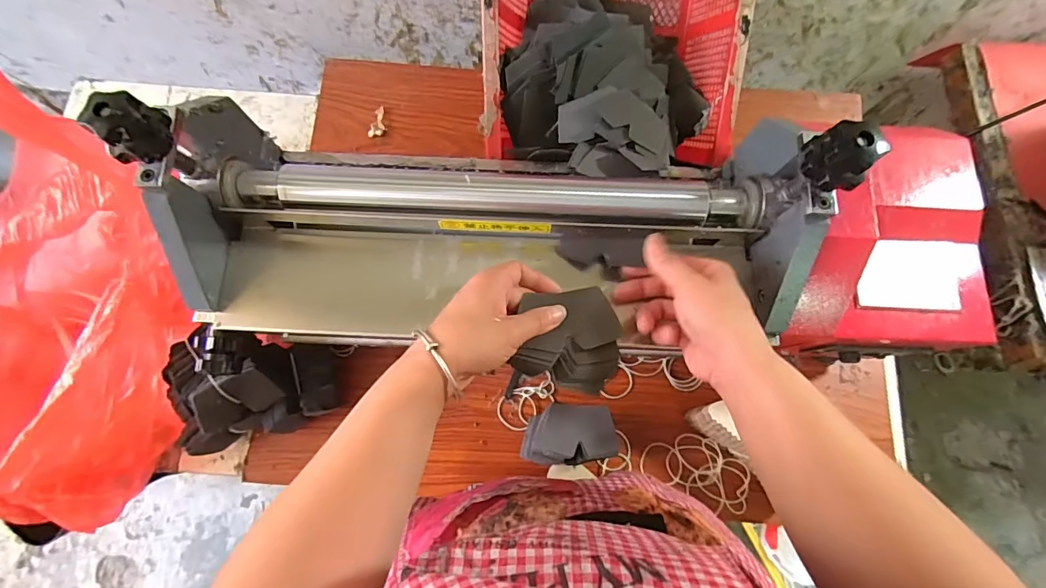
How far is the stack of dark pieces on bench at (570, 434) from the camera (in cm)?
54.5
